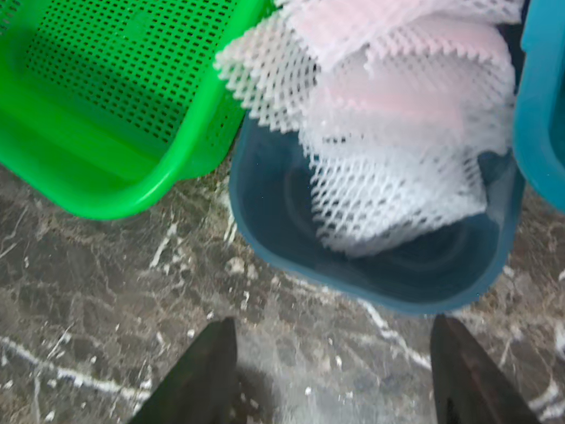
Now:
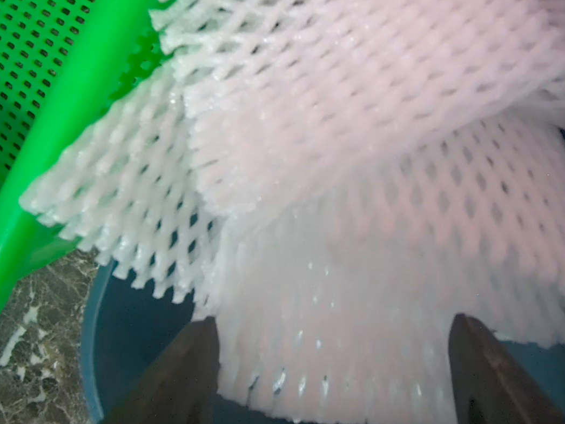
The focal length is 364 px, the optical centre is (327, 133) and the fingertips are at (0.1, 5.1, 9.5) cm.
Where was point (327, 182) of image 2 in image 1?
[364, 36]
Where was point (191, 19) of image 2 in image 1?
out of view
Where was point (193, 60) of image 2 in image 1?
[292, 6]
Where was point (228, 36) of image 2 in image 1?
out of view
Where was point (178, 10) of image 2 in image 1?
out of view
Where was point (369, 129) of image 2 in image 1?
[381, 12]
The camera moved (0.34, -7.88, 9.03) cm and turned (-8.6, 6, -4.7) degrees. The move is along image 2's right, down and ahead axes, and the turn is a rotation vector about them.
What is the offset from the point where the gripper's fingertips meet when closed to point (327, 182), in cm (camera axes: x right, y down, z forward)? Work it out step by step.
Match in image 1: (364, 36)
Lens distortion: small, but non-square pixels can throw off triangulation
Estimated depth: about 8.9 cm
Right of the camera = (x - centre x) * depth / focal length = (327 - 327) * 8.9 / 364 = 0.0 cm
Down from the camera = (y - centre y) * depth / focal length = (182 - 133) * 8.9 / 364 = 1.2 cm
From the fingertips = (right, down, depth) - fingertips = (0.0, 1.2, 8.9) - (0.1, 5.1, 9.5) = (-0.1, -3.9, -0.6) cm
Is that point where the fingertips would close? no
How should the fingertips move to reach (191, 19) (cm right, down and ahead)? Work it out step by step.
Match in image 1: out of view, so can't triangulate
Estimated depth: about 9.9 cm
Right of the camera: about -3.7 cm
Down from the camera: about -2.9 cm
From the fingertips = (right, down, depth) - fingertips = (-3.7, -2.9, 9.9) - (0.1, 5.1, 9.5) = (-3.8, -8.0, 0.4) cm
Is that point where the fingertips would close? no
